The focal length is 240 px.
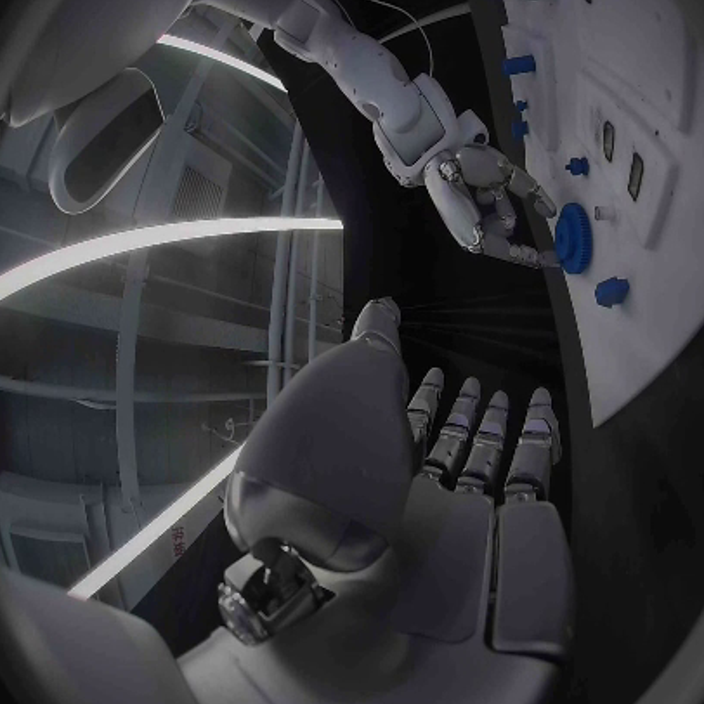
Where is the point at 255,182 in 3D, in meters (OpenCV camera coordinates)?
(-1.198, -1.617, 2.455)

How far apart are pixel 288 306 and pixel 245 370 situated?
2.339ft

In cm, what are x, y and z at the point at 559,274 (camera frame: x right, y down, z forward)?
(28.6, -8.2, 24.1)

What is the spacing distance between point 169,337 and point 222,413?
2.807 feet

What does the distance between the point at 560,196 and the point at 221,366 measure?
8.306ft

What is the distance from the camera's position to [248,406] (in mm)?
2384

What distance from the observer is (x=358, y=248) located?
164.9cm

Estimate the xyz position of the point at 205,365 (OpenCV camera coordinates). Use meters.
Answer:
(-1.426, 0.117, 2.067)

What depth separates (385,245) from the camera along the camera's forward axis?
57.64 inches

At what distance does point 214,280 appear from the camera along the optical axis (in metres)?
2.109

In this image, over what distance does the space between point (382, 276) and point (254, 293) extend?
1.566m

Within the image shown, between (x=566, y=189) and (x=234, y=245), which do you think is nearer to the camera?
(x=566, y=189)

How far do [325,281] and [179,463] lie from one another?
230.3 cm

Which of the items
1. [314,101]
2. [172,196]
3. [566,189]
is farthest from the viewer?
[172,196]

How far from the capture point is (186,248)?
189.6cm

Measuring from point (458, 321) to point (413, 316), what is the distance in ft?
0.887

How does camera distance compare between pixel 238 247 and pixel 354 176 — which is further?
pixel 238 247

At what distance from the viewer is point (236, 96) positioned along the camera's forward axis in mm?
2111

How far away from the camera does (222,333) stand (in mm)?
1948

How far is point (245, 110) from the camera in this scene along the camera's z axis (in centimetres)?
222.1

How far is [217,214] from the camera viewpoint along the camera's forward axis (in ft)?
7.073

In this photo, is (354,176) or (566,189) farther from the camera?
(354,176)

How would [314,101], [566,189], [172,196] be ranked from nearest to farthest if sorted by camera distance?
1. [566,189]
2. [314,101]
3. [172,196]
